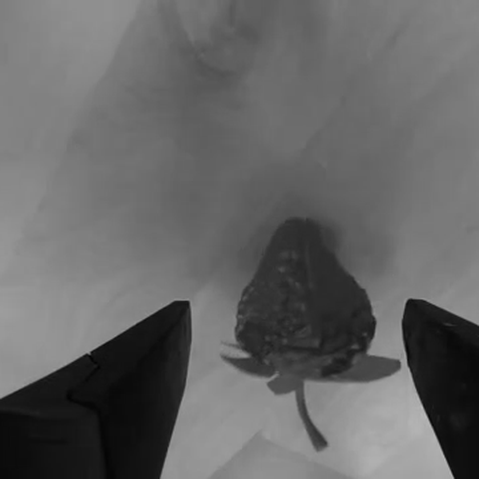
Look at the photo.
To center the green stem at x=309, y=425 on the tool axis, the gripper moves 1.2 cm to the right and 5.4 cm down.
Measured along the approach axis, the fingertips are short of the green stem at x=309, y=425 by 2.2 cm.
